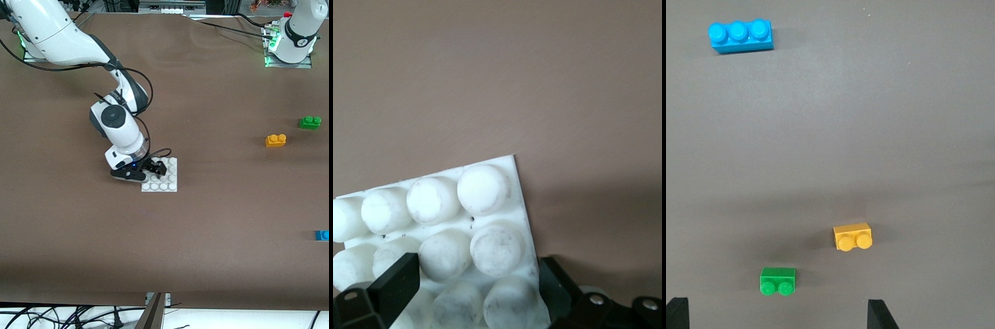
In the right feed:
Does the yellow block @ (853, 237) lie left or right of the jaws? right
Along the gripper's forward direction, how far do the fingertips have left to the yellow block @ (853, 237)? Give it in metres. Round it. 0.36 m
